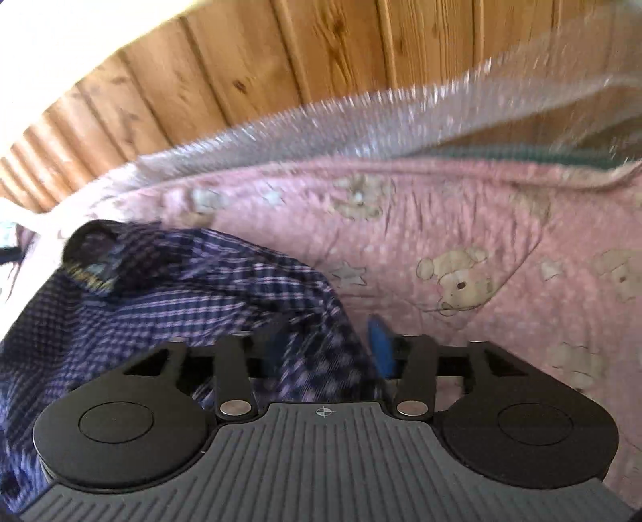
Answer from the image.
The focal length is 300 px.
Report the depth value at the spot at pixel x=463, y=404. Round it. Around 6 centimetres.
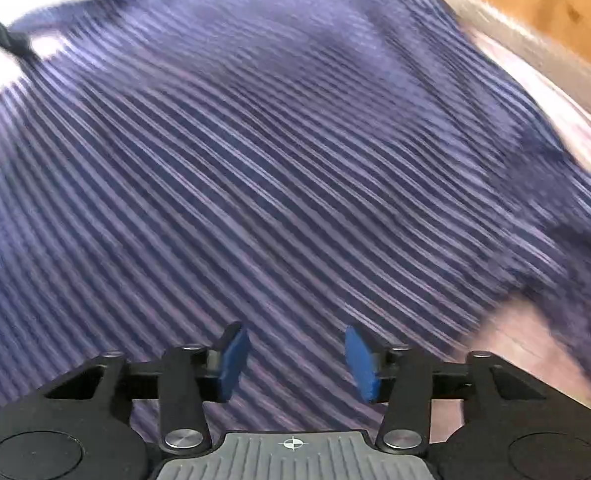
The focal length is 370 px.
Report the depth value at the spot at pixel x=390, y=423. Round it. Around 6 centimetres.
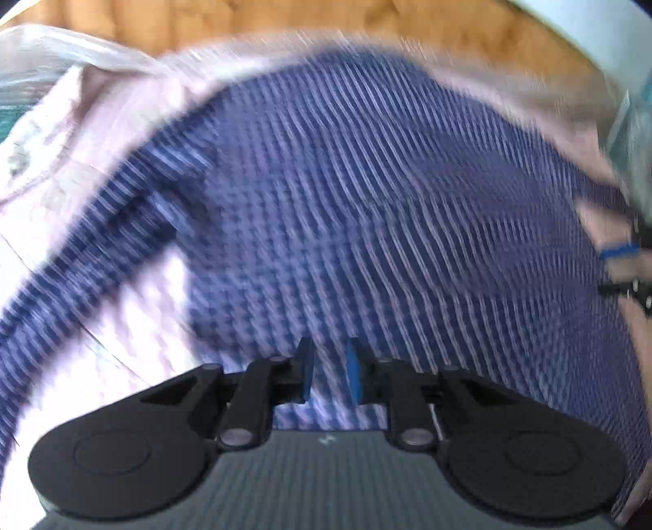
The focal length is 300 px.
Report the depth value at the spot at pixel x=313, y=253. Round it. Around 21 centimetres.
